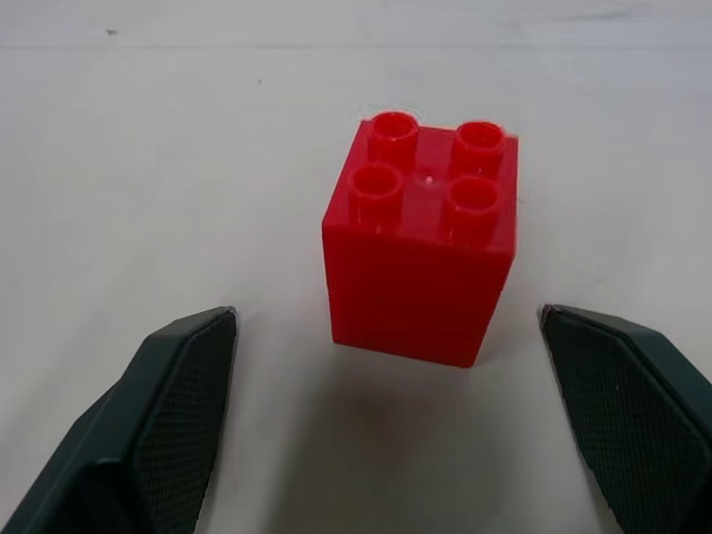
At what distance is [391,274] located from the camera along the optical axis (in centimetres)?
8.1

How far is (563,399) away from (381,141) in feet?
0.204

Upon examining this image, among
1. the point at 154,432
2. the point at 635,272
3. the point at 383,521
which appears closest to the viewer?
the point at 154,432

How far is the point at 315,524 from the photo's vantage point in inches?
3.12

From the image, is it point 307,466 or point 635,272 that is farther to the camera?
point 635,272

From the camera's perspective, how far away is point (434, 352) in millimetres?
96

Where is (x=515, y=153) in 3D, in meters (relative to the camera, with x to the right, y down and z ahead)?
(0.029, -0.021, 0.086)

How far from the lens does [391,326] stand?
0.091 metres

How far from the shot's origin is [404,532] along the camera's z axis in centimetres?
7.8

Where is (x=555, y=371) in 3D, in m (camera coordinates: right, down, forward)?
(0.041, 0.022, 0.097)

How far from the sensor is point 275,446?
0.288 ft

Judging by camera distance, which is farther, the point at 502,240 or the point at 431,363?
the point at 431,363

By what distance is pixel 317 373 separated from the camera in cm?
9.8

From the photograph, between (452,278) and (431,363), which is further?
(431,363)

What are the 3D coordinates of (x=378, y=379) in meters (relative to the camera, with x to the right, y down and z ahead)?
(0.005, 0.024, 0.097)

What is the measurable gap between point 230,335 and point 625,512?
7.7cm

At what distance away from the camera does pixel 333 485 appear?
0.274 feet

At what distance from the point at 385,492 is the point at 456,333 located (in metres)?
0.031

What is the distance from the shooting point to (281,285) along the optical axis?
111 millimetres

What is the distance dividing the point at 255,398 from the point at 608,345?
6.5cm

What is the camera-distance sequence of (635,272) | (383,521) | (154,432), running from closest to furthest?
(154,432)
(383,521)
(635,272)

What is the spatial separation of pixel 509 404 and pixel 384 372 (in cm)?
2.6
